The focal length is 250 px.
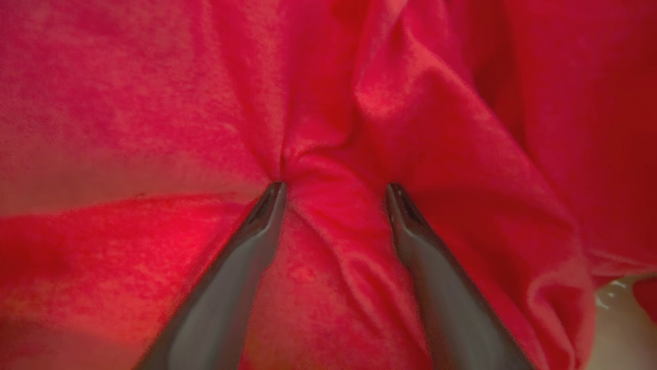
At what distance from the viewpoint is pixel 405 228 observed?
0.083 m

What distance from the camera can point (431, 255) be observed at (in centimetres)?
7.4

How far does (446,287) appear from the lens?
0.219 ft
